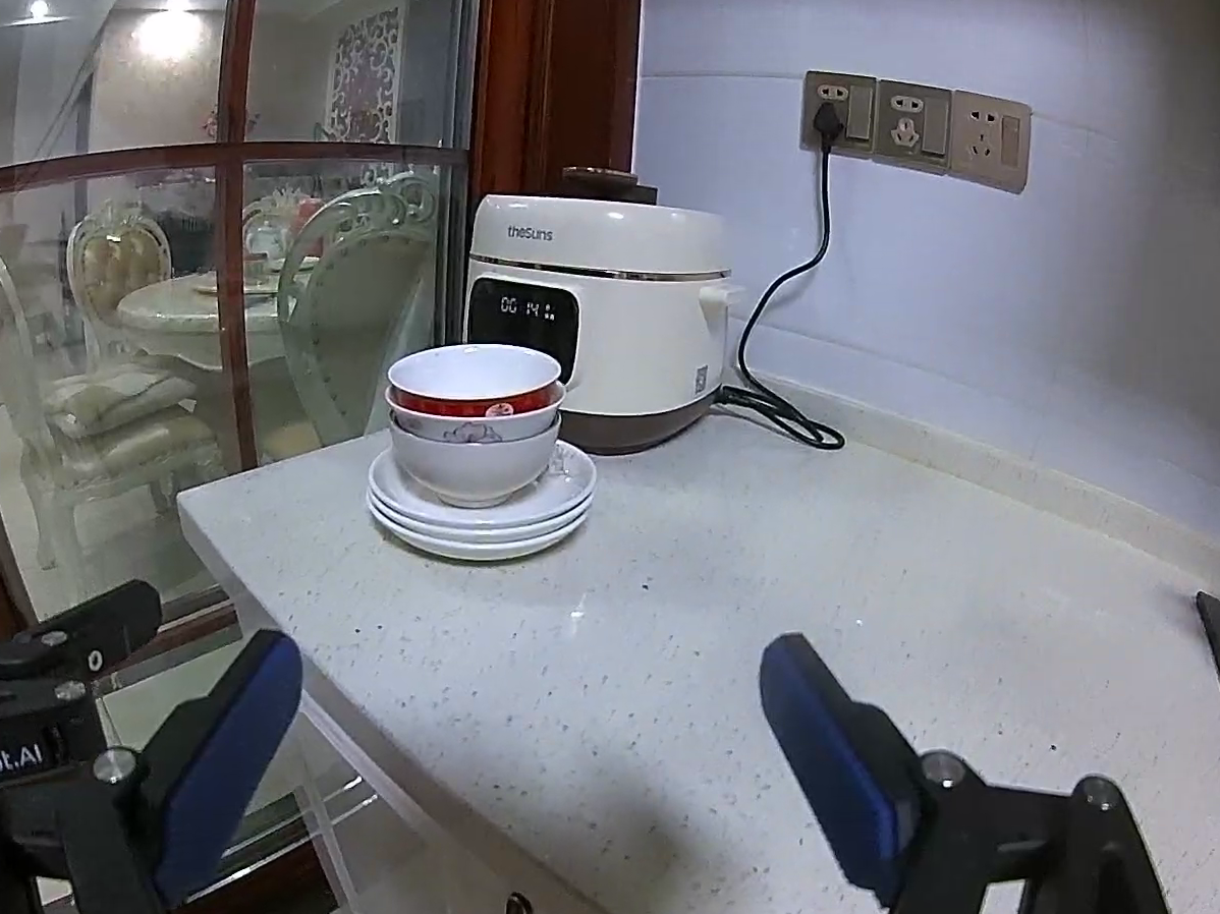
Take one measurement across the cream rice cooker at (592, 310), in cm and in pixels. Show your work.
Physical size ≈ 22.1 cm
Endpoints: (467, 306), (726, 316)
Apparent size = √((726 − 467)² + (316 − 306)²) = 259 px
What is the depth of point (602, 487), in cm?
46.1
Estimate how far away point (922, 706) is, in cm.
25.2
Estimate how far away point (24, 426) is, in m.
0.416
